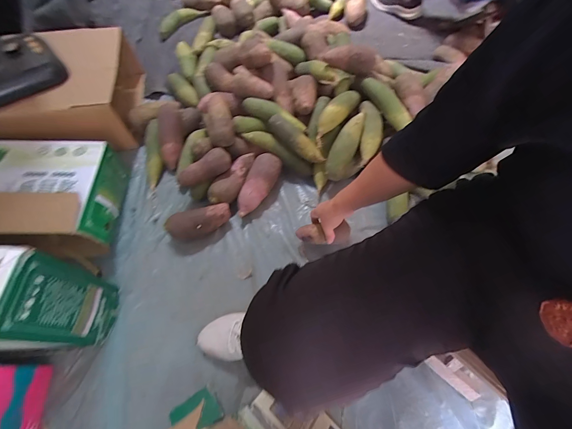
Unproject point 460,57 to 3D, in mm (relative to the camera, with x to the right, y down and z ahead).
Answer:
(630, -567, 1024)

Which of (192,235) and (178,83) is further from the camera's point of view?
(178,83)

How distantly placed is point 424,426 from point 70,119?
112.0 centimetres

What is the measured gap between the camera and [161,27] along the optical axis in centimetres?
113.9

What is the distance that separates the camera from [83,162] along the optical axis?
0.695 meters

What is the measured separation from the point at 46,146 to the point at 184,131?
339 mm

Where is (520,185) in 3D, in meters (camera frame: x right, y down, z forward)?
(0.202, -0.025, 0.244)

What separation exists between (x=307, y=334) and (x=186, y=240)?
541mm

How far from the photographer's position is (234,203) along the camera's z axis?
775 mm

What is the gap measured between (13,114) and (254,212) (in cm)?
68.4

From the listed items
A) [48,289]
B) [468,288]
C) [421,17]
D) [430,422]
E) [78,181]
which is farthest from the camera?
[421,17]

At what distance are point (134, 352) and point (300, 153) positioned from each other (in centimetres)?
61.4

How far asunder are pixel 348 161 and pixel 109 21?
1238mm

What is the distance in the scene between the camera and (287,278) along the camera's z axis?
0.872 feet

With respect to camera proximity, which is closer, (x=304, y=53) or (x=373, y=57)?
(x=373, y=57)

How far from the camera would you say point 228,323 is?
596 mm

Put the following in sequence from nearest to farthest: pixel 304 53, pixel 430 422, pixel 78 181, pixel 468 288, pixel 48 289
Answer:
1. pixel 468 288
2. pixel 48 289
3. pixel 430 422
4. pixel 78 181
5. pixel 304 53

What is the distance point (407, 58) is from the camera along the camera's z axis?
3.514 feet

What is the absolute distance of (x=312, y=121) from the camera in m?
0.797

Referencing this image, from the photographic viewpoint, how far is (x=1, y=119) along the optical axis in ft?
2.460

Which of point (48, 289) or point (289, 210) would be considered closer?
point (48, 289)

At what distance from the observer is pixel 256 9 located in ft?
3.732

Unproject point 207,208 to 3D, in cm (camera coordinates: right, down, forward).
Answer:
(-20.1, -1.5, 72.1)
